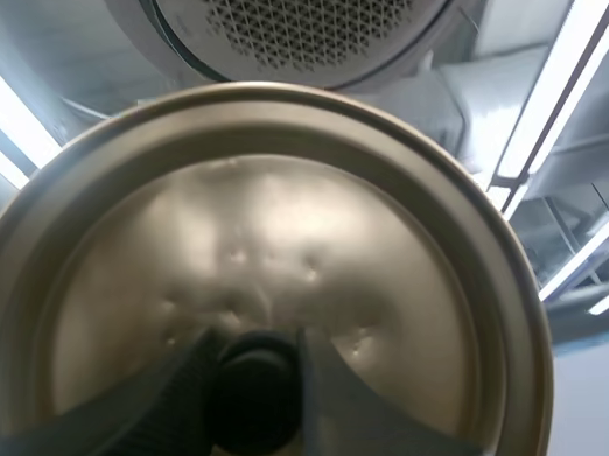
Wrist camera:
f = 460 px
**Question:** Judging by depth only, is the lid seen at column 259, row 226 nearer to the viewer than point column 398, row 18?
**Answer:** Yep.

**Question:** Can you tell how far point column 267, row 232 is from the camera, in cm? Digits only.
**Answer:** 15.1

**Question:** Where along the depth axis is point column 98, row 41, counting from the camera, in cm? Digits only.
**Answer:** 200.5

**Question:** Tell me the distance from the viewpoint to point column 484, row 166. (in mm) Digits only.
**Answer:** 1993

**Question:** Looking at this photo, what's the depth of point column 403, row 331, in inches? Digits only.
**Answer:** 5.8

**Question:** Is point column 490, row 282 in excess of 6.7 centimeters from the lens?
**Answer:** Yep.

